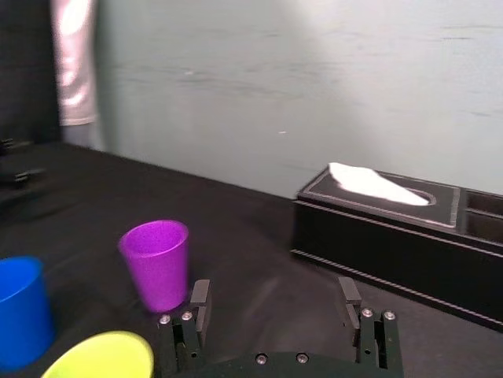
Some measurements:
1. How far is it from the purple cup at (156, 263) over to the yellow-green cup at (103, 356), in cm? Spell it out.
Ten centimetres.
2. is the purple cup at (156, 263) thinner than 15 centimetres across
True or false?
True.
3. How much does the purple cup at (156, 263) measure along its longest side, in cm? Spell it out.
Ten centimetres.
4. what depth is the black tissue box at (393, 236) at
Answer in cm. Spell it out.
Thirty-three centimetres.
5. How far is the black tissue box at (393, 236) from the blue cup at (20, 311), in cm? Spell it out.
Thirty-five centimetres.
